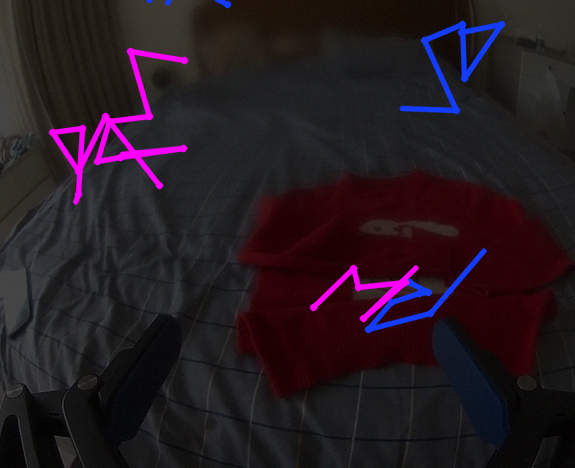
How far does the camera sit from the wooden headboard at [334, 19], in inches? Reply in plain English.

The depth of the wooden headboard at [334, 19] is 57.5 inches.

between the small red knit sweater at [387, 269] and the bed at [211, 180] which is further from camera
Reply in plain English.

Comparing the bed at [211, 180] and the small red knit sweater at [387, 269], the more distant object is the bed.

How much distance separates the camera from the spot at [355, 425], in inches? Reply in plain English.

From the viewpoint of this photo, the spot at [355, 425] is 8.9 inches away.

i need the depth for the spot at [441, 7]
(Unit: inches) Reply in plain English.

The scene depth at the spot at [441, 7] is 49.4 inches.

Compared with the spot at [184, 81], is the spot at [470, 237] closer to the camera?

Yep.

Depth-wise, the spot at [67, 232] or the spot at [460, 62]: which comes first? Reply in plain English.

Weighing the spot at [67, 232] against the spot at [460, 62] for camera distance, the nearer is the spot at [67, 232].

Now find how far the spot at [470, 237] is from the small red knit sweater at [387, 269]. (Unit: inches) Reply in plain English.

The distance separating the small red knit sweater at [387, 269] and the spot at [470, 237] is roughly 5.8 inches.

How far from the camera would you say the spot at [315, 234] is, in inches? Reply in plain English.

The camera sees the spot at [315, 234] at a depth of 15.2 inches.

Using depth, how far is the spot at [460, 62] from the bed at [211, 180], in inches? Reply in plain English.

The bed at [211, 180] lies at a distance from the spot at [460, 62] of about 69.0 inches.

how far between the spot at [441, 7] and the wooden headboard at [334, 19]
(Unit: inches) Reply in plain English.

A straight line from the spot at [441, 7] to the wooden headboard at [334, 19] would be 26.7 inches long.

